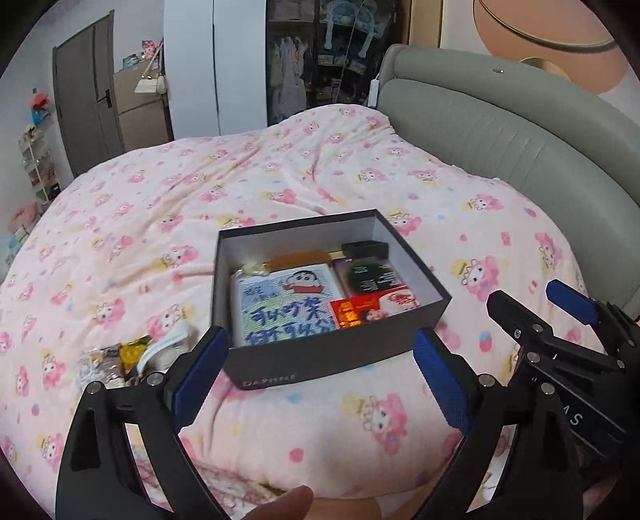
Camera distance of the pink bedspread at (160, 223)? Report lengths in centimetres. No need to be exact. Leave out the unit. 55
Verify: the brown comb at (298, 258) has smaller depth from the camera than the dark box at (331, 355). no
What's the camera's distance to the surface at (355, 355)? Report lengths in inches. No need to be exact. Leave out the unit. 12
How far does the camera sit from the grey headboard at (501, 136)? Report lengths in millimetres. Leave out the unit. 556
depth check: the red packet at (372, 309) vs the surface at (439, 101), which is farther surface at (439, 101)
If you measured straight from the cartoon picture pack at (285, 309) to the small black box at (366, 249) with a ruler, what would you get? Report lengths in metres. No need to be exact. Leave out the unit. 0.18
